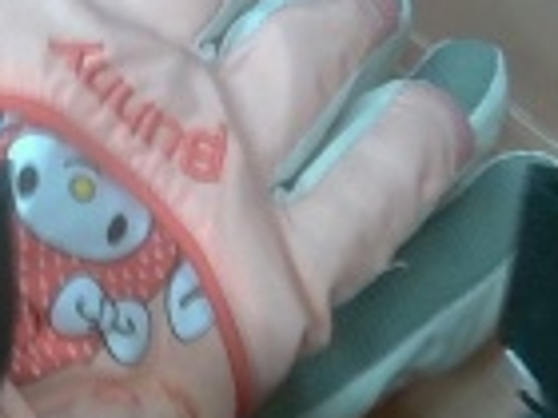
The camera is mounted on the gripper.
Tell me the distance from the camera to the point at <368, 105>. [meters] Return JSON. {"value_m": 0.163}
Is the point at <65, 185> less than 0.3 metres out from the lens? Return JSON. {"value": true}
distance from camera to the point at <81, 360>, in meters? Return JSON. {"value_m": 0.132}
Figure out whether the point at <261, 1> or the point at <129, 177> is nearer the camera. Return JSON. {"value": "point at <129, 177>"}
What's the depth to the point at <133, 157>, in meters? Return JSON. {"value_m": 0.136}
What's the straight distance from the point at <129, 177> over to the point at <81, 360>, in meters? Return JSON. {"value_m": 0.029}
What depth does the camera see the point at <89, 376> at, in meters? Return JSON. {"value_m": 0.131}
